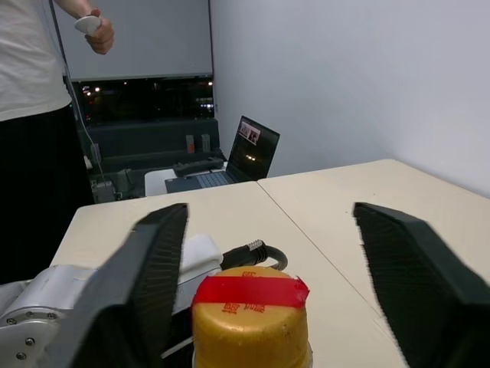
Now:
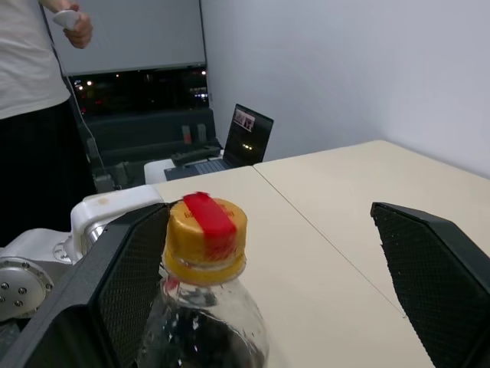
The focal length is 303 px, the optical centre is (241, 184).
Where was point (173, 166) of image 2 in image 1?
[174, 177]
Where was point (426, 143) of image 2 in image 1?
[437, 165]
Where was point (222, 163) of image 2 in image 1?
[225, 176]
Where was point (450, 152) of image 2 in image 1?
[463, 176]
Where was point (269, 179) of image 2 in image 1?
[274, 196]
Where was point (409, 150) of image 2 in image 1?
[419, 172]
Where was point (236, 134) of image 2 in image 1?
[240, 147]
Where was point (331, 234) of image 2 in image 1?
[337, 260]
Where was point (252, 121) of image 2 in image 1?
[257, 134]
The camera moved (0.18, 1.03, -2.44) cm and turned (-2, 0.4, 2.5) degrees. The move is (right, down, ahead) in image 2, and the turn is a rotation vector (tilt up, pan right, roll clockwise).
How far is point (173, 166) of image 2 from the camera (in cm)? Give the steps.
Match in image 1: (174, 177)
Lens distortion: small
Corrected for the turn = (174, 177) rotated by (2, -0.4, -2.5) degrees = (171, 169)
Parallax in y = 169 - 166 = 3 px, too small to triangulate
Depth by eye ≈ 103.1 cm
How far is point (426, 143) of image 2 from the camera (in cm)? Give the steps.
Match in image 1: (437, 165)
Lens distortion: small
Corrected for the turn = (437, 165) rotated by (2, -0.4, -2.5) degrees = (433, 146)
Parallax in x = 433 - 426 = 7 px, too small to triangulate
Depth by eye ≈ 66.4 cm
